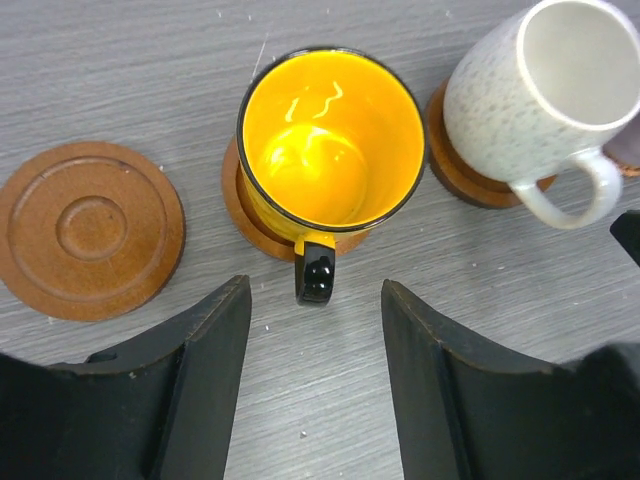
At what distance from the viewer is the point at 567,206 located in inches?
11.73

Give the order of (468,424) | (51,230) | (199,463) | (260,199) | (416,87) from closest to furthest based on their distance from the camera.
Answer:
(468,424)
(199,463)
(260,199)
(51,230)
(416,87)

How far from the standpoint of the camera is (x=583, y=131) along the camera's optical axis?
19.5 cm

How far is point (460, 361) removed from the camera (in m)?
0.07

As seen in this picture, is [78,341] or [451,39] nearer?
[78,341]

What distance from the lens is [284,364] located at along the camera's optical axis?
25.1 centimetres

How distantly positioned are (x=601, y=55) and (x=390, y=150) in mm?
135

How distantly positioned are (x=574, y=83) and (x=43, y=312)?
1.124 ft

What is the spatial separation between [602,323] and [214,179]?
0.986 feet

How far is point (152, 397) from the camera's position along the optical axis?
63 mm

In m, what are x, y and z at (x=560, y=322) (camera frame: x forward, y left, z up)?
(0.284, -0.176, -0.059)

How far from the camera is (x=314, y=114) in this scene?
0.741 ft

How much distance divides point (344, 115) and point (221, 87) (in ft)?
0.33

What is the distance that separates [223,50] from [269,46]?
0.03 meters

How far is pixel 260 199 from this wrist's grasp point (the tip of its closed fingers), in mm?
52

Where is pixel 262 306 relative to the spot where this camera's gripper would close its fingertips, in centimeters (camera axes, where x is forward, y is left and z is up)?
(10.4, 3.5, -2.5)

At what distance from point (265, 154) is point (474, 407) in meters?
0.20

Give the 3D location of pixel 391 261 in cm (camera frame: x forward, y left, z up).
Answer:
(27.1, -4.9, -1.4)

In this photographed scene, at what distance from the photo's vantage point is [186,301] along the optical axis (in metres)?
0.25

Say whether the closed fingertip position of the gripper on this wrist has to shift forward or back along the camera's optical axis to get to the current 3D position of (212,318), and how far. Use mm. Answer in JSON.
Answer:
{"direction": "back", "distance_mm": 48}

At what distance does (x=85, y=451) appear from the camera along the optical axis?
0.169 ft

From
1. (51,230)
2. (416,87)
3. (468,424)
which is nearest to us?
(468,424)

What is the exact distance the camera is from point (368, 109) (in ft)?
0.68

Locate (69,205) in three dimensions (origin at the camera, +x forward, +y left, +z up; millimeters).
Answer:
(236, 153, 22)

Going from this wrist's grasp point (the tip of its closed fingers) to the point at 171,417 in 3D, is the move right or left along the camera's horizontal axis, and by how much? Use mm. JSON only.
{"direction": "left", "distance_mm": 25}

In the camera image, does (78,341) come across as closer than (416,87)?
Yes

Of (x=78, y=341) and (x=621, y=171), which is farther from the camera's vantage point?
(x=621, y=171)
